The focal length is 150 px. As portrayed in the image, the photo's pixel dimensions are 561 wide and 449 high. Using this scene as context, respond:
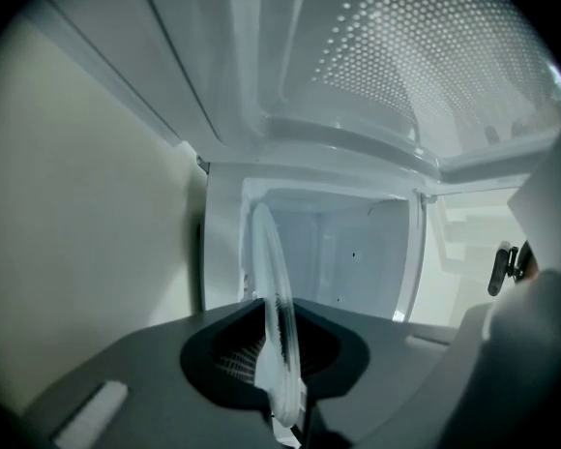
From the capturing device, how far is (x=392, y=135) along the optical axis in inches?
2.78

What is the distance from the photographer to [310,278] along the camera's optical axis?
1.222 feet

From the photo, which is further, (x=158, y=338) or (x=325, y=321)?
(x=325, y=321)

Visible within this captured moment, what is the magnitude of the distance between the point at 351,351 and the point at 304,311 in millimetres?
41

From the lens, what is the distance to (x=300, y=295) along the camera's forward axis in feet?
1.226

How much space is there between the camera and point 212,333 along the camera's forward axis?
5.2cm

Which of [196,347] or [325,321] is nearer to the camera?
[196,347]

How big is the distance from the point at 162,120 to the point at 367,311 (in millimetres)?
299

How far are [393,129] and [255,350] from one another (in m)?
0.171

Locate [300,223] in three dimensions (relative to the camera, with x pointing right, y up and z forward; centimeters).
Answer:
(5.1, 0.4, 36.9)

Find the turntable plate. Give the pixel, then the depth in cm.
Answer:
[278,310], 9.2 cm

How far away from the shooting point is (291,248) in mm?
369

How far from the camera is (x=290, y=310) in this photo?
0.286 feet

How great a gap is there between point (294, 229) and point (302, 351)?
29.9 centimetres

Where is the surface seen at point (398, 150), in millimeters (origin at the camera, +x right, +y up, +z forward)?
(80, 51, 79)

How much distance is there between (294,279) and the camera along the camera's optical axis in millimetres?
372

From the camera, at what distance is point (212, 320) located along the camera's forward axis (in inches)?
2.45
